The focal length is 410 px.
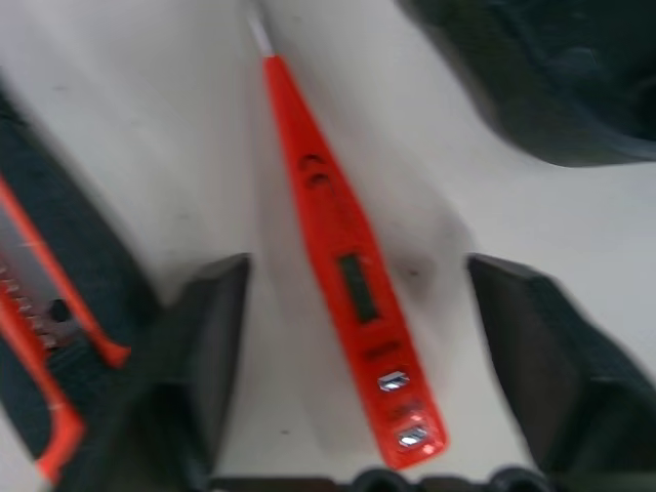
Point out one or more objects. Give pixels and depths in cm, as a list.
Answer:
- thin orange tester screwdriver (344, 277): 9.4 cm

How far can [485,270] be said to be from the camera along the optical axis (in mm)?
97

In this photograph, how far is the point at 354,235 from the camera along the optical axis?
9.4cm

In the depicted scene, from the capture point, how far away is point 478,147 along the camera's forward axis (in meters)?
0.105

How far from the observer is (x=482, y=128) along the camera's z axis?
0.105 metres

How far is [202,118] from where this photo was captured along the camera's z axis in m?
0.098

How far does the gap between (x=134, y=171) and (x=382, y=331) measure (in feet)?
0.233

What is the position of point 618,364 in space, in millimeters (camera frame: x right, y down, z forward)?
(46, 19, 63)

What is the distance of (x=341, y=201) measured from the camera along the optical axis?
0.309ft

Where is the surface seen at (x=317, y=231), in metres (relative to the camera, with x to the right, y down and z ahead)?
(-0.002, -0.004, 0.094)

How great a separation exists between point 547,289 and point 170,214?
8.5 cm

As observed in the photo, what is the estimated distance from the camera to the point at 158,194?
0.099 m

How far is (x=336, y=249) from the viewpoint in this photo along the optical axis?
0.308 feet

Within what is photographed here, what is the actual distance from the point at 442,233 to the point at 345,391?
0.048 meters

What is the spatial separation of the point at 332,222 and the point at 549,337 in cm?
4.9
